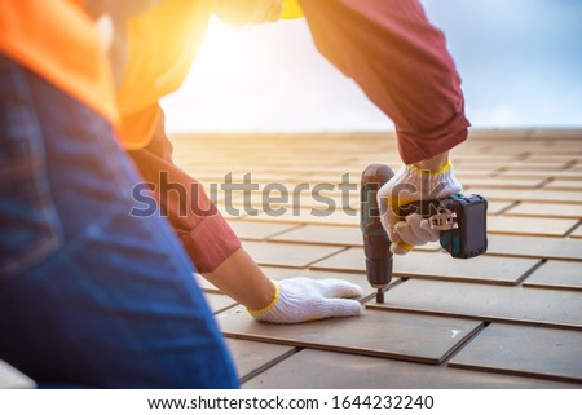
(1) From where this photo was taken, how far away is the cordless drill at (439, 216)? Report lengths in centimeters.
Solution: 187.1 cm
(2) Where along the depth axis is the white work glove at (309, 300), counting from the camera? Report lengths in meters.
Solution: 1.984 m
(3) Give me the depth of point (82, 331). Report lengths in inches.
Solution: 49.2 in
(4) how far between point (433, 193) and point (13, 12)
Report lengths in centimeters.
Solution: 83.9 cm
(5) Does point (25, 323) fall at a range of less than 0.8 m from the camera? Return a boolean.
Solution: False
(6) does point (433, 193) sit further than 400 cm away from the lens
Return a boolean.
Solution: False
